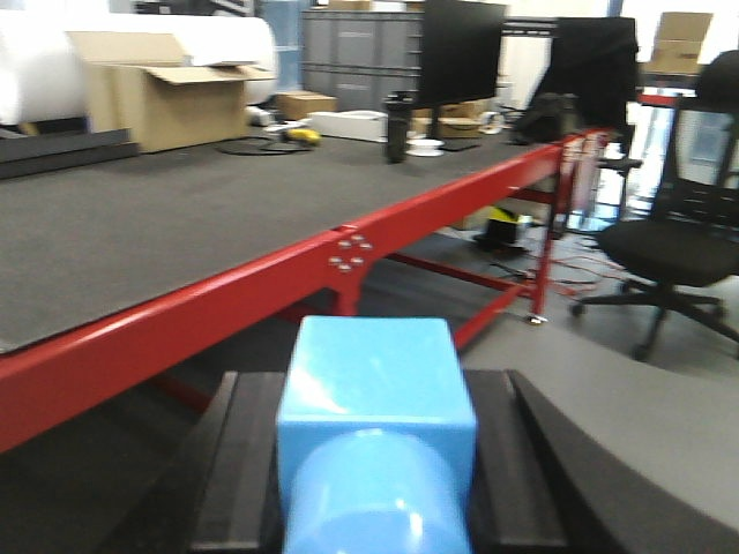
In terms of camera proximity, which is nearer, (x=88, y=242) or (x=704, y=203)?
(x=88, y=242)

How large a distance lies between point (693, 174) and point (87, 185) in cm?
283.2

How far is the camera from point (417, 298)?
3209 millimetres

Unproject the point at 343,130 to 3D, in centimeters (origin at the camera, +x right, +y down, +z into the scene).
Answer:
(-7.3, -37.3, 167.7)

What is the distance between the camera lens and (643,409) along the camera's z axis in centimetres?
231.7

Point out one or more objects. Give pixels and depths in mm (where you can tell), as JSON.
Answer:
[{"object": "dark monitor", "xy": [462, 52]}, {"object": "cardboard box", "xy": [163, 97], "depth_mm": 1519}, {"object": "light blue block", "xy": [375, 398], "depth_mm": 91}]

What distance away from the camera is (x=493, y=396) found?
0.107m

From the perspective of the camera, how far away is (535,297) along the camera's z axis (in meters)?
2.972

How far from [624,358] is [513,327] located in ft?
1.734

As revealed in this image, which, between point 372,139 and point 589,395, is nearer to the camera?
point 372,139

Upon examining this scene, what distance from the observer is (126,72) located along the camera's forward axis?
4.810 ft

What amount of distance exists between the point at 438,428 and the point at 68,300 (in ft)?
2.597

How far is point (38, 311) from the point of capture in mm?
734

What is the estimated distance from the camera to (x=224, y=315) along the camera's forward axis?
2.724ft

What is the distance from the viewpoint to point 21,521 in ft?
5.790

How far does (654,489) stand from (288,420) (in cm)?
5.2

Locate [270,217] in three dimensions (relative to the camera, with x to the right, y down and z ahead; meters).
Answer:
(-0.178, -0.075, 1.043)

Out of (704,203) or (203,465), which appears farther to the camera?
(704,203)
